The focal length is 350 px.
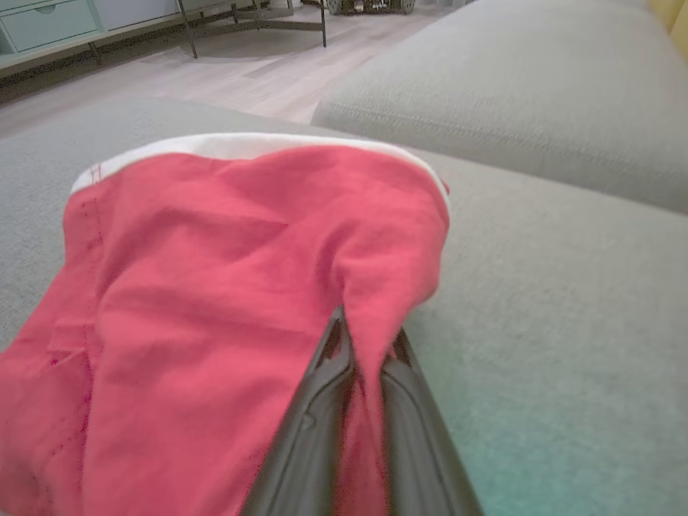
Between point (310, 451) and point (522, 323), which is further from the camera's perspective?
point (522, 323)

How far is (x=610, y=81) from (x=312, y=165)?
1.835 ft

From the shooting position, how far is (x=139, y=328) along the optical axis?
0.334 ft

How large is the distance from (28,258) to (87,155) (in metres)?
0.146

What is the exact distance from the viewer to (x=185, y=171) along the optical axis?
133 mm

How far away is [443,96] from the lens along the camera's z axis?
1.558ft

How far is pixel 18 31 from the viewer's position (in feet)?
5.112

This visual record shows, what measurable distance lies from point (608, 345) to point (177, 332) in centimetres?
17.0

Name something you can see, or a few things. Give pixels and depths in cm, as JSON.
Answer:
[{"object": "cloth", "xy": [214, 287], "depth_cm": 10.7}]

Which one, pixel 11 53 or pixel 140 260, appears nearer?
pixel 140 260

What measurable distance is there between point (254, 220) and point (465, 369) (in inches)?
3.97

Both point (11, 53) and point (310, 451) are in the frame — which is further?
point (11, 53)

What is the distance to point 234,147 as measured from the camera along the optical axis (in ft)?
0.446

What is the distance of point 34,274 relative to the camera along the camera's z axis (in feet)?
0.670

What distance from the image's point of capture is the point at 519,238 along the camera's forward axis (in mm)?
206

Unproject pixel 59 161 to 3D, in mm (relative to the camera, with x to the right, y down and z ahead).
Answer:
(-248, -84, 318)

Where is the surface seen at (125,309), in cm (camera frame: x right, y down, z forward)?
(-6.6, 1.6, 10.8)

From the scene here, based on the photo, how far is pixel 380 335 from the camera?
7.9 cm
